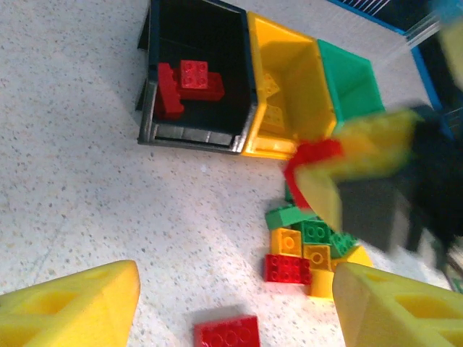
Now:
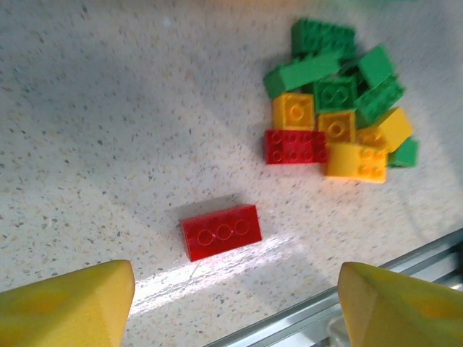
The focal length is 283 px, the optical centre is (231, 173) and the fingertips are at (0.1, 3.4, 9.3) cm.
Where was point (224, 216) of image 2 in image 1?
[231, 323]
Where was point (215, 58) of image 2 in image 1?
[233, 196]
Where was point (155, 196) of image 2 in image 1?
[177, 300]
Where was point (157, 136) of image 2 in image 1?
[185, 249]
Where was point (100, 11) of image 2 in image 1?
[161, 157]
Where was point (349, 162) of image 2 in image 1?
[327, 285]
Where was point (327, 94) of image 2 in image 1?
[310, 230]
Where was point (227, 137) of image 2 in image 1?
[236, 256]
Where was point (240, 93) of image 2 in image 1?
[248, 223]
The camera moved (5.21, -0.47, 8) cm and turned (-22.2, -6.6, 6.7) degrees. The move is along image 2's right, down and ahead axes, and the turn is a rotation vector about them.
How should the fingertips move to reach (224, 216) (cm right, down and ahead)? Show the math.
Match in image 1: (231, 323)
Lens distortion: small
Corrected for the turn = (231, 323) rotated by (22.2, 6.6, -6.7) degrees = (272, 200)
Parallax in x = 272 - 224 = 48 px
Pixels from centre = 272 - 231 = 41 px
Depth = (focal length * move right - pixels from centre * move ahead) / parallax = (283 * 5.21 - 41 * 8) / 48 = (1474.43 - 328) / 48 = 1146.43 / 48 = 23.9 cm
Right of the camera = (x - centre x) * depth / focal length = (224 - 231) * 23.9 / 283 = -0.6 cm
Down from the camera = (y - centre y) * depth / focal length = (216 - 173) * 23.9 / 283 = 3.6 cm
Offset = (right, down, depth) - fingertips = (-0.6, 3.6, 23.9) - (0.1, 3.4, 9.3) = (-0.7, 0.2, 14.6) cm
If I closed now, would that point be between the fingertips? no
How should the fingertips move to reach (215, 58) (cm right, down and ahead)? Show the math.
Match in image 1: (233, 196)
Lens distortion: small
Corrected for the turn = (233, 196) rotated by (22.2, 6.6, -6.7) degrees = (263, 81)
Parallax in x = 263 - 215 = 48 px
Pixels from centre = 263 - 231 = 32 px
Depth = (focal length * move right - pixels from centre * move ahead) / parallax = (283 * 5.21 - 32 * 8) / 48 = (1474.43 - 256) / 48 = 1218.43 / 48 = 25.4 cm
Right of the camera = (x - centre x) * depth / focal length = (215 - 231) * 25.4 / 283 = -1.4 cm
Down from the camera = (y - centre y) * depth / focal length = (58 - 173) * 25.4 / 283 = -10.3 cm
Offset = (right, down, depth) - fingertips = (-1.4, -10.3, 25.4) - (0.1, 3.4, 9.3) = (-1.5, -13.7, 16.1) cm
If I closed now, would that point be between the fingertips? no
